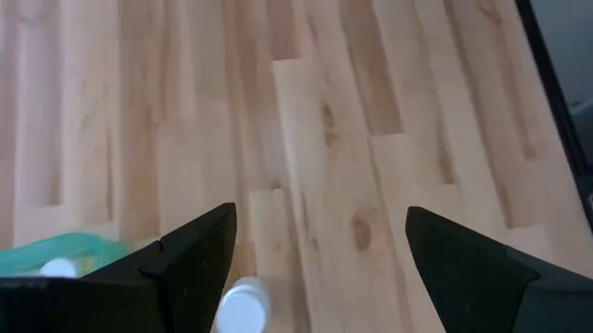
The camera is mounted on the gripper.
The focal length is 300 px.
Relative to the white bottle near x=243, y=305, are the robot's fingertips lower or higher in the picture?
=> higher
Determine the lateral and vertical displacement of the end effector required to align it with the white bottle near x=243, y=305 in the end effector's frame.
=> 2.0 inches left and 4.6 inches down
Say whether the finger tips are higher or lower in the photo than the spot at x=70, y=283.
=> higher
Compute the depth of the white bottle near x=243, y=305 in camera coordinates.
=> 8.7 inches
